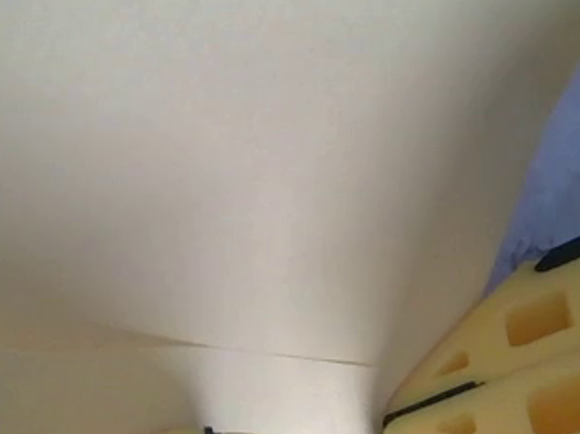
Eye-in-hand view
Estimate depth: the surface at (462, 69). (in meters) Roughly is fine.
~0.12 m
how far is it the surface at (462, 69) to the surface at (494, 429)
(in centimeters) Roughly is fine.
~5 cm
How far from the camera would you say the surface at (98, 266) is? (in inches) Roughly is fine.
~3 in
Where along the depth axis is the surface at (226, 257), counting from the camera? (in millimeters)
~93 mm
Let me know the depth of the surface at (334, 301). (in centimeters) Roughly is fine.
~11 cm
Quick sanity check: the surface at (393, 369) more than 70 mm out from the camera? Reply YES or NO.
YES
